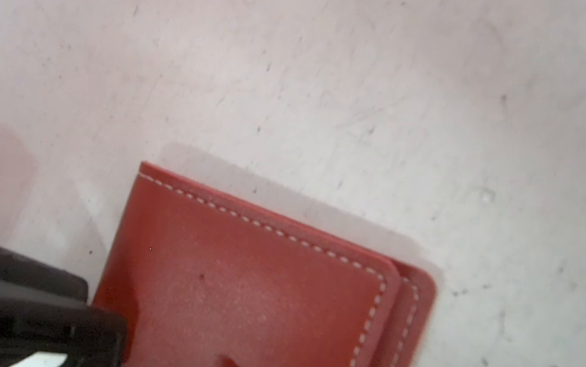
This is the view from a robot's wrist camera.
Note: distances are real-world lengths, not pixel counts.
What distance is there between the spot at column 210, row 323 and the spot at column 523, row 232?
About 7.4 centimeters.

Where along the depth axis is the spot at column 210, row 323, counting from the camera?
About 10.1 centimeters.

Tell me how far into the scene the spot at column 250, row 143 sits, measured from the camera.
About 12.2 centimeters.

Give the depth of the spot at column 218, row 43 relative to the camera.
About 12.7 centimeters.

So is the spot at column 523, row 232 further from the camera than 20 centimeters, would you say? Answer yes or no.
No.

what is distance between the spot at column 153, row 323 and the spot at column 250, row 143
About 5.3 centimeters.

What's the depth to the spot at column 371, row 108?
About 11.9 centimeters.

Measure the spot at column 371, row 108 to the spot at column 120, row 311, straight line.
About 8.3 centimeters.

